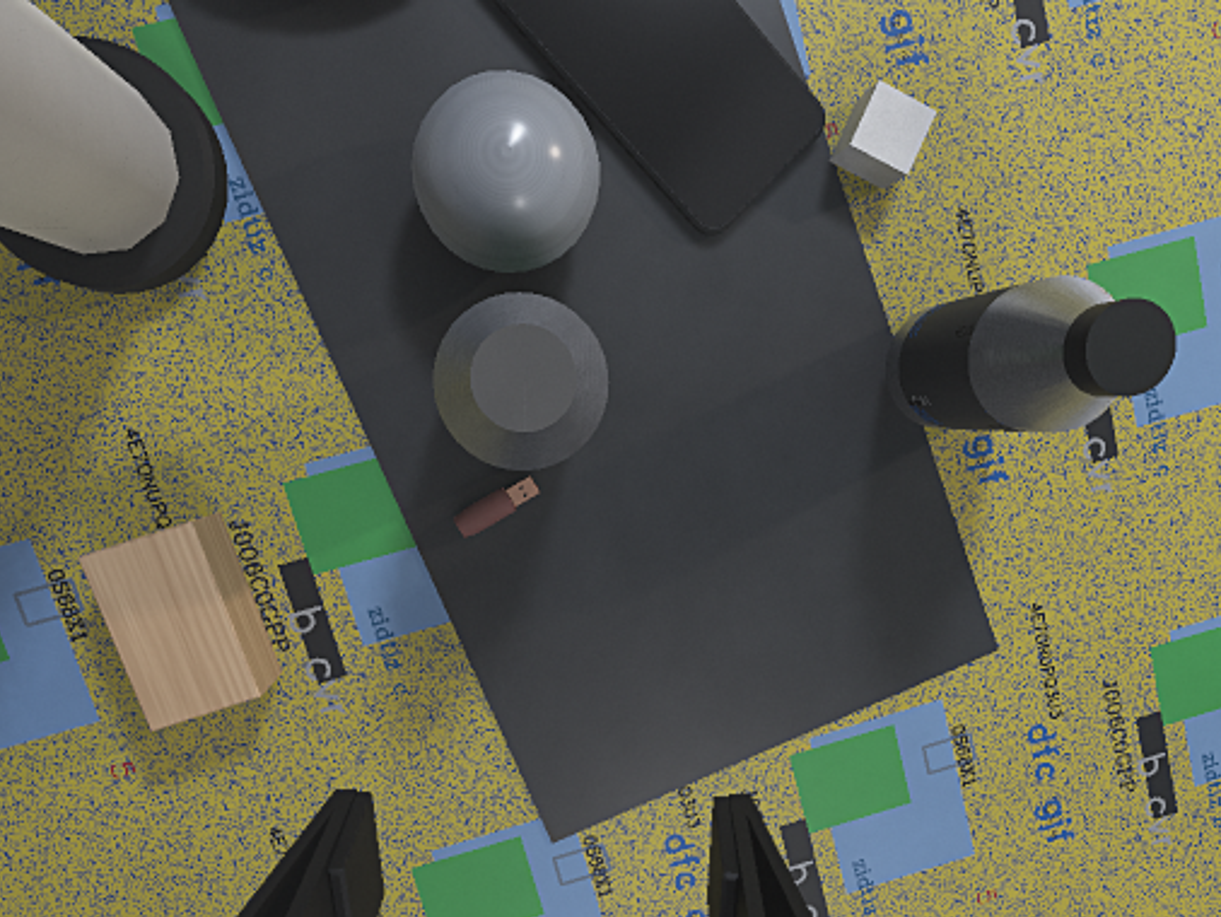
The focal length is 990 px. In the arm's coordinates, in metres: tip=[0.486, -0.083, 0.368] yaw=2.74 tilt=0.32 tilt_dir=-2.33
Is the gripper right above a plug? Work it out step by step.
Plug: pixel (495, 507)
Going straight down, the gripper lands at: (519, 544)
Offset right in the picture ≈ -0.011 m
Offset up in the picture ≈ 0.017 m
Picture right, in the arm's axes = (cos(yaw), sin(yaw)) = (cos(2.74), sin(2.74)) = (-0.920, 0.391)
Picture up, in the arm's axes = (-sin(yaw), cos(yaw)) = (-0.391, -0.920)
Move = offset right × picture right + offset up × picture up = -0.011 × (-0.920, 0.391) + 0.017 × (-0.391, -0.920) = (0.003, -0.020) m
Goal = tip + move = (0.486, -0.083) + (0.003, -0.020) = (0.489, -0.103) m
Length of the move = √(0.003² + (-0.020)²) = 0.02022 m
Lined up (within 0.02 m)? 0.02022 ≥ 0.02, so no
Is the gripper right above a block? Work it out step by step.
Block: pixel (182, 621)
Going straight down, the gripper lands at: (519, 544)
Offset right in the picture ≈ -0.131 m
Offset up in the picture ≈ -0.024 m
Picture right, in the arm's axes = (cos(yaw), sin(yaw)) = (cos(2.74), sin(2.74)) = (-0.920, 0.391)
Picture up, in the arm's axes = (-sin(yaw), cos(yaw)) = (-0.391, -0.920)
Move = offset right × picture right + offset up × picture up = -0.131 × (-0.920, 0.391) + (-0.024) × (-0.391, -0.920) = (0.130, -0.029) m
Goal = tip + move = (0.486, -0.083) + (0.130, -0.029) = (0.616, -0.112) m
Length of the move = √(0.130² + (-0.029)²) = 0.133 m
Lined up (within 0.02 m)? 0.133 ≥ 0.02, so no
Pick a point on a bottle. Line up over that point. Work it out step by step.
Bottle: pixel (520, 382)
Going straight down, the gripper lands at: (519, 544)
Offset right in the picture ≈ -0.002 m
Offset up in the picture ≈ 0.066 m
Picture right, in the arm's axes = (cos(yaw), sin(yaw)) = (cos(2.74), sin(2.74)) = (-0.920, 0.391)
Picture up, in the arm's axes = (-sin(yaw), cos(yaw)) = (-0.391, -0.920)
Move = offset right × picture right + offset up × picture up = -0.002 × (-0.920, 0.391) + 0.066 × (-0.391, -0.920) = (-0.024, -0.062) m
Goal = tip + move = (0.486, -0.083) + (-0.024, -0.062) = (0.462, -0.145) m
Length of the move = √((-0.024)² + (-0.062)²) = 0.066 m
Lined up before the move (within 0.02 m)? 0.066 ≥ 0.02, so no
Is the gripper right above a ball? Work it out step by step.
Ball: pixel (505, 172)
Going straight down, the gripper lands at: (519, 544)
Offset right in the picture ≈ -0.005 m
Offset up in the picture ≈ 0.138 m
Picture right, in the arm's axes = (cos(yaw), sin(yaw)) = (cos(2.74), sin(2.74)) = (-0.920, 0.391)
Picture up, in the arm's axes = (-sin(yaw), cos(yaw)) = (-0.391, -0.920)
Move = offset right × picture right + offset up × picture up = -0.005 × (-0.920, 0.391) + 0.138 × (-0.391, -0.920) = (-0.049, -0.129) m
Goal = tip + move = (0.486, -0.083) + (-0.049, -0.129) = (0.437, -0.212) m
Length of the move = √((-0.049)² + (-0.129)²) = 0.138 m
Lined up (within 0.02 m)? 0.138 ≥ 0.02, so no
